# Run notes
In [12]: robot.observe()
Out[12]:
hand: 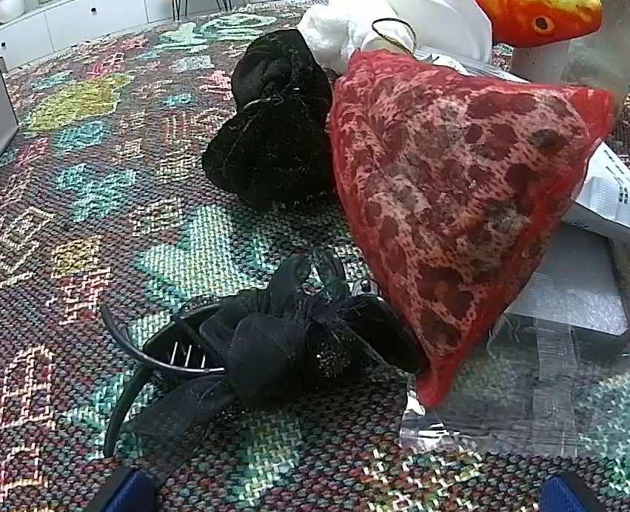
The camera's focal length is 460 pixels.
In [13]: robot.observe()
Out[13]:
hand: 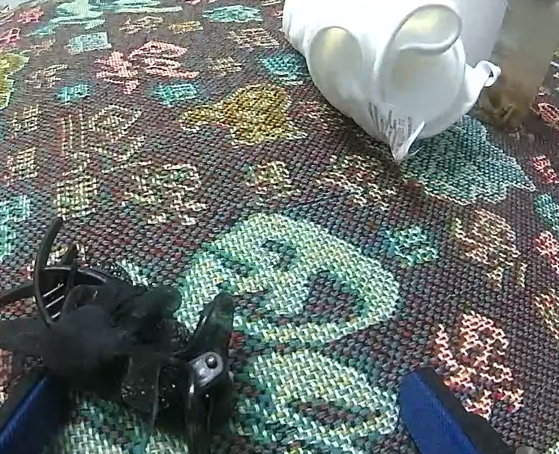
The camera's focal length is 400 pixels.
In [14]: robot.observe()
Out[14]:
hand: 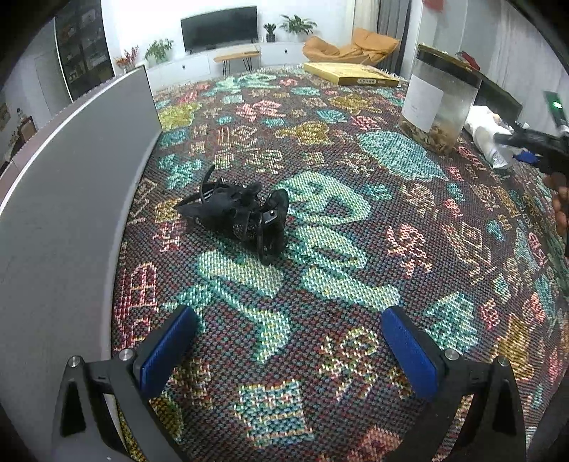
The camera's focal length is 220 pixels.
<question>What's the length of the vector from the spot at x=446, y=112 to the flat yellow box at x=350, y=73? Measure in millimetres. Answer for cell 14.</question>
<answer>251</answer>
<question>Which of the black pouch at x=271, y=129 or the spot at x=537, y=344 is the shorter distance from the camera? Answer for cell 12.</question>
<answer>spot at x=537, y=344</answer>
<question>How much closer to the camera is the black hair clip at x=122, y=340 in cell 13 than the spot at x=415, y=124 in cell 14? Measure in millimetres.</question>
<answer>111</answer>
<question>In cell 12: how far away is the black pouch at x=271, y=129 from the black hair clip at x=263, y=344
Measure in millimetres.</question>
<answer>90</answer>
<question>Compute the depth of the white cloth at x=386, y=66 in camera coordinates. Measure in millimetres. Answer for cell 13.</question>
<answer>143</answer>
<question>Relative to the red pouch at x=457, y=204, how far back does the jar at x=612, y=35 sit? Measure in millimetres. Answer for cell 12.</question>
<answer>118</answer>
